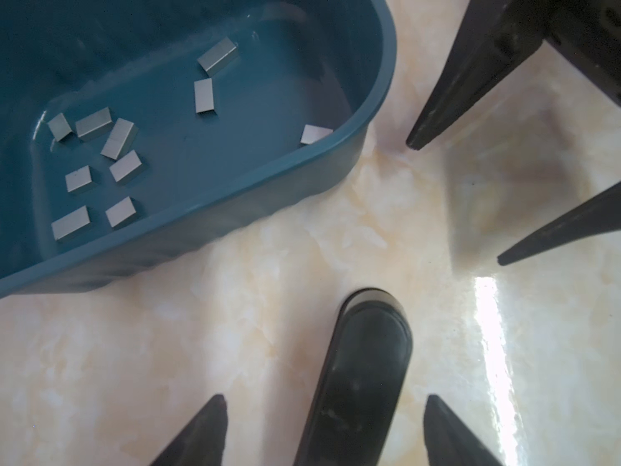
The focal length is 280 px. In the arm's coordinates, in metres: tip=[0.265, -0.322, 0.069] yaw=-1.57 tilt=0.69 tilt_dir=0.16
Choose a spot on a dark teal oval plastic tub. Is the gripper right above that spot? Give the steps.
Dark teal oval plastic tub: at (29, 59)
Spot straight below the gripper: (334, 374)
Gap right in the picture: about -0.192 m
Gap up in the picture: about 0.180 m
Picture right, in the arm's axes = (cos(yaw), sin(yaw)) = (cos(-1.57), sin(-1.57)) = (0.001, -1.000)
Picture up, in the arm's axes = (-sin(yaw), cos(yaw)) = (1.000, 0.001)
Move = gap right * picture right + gap up * picture up = -0.192 * (0.001, -1.000) + 0.180 * (1.000, 0.001) = (0.180, 0.192) m
Target = tip + move = (0.265, -0.322) + (0.180, 0.192) = (0.445, -0.130) m
Distance to move = sqrt(0.180^2 + 0.192^2) = 0.263 m
Lined up (within 0.02 m)? 0.263 >= 0.02, so no
